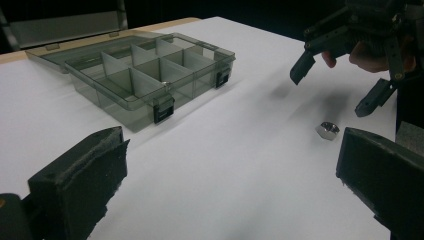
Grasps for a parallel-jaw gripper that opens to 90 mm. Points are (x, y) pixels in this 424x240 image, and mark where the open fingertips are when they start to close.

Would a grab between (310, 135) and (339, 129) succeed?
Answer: Yes

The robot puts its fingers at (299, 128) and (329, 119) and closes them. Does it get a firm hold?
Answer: No

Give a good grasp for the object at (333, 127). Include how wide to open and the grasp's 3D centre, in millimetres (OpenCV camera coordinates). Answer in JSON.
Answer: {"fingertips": [[308, 124], [344, 142]], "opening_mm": 46, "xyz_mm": [142, 16, 270]}

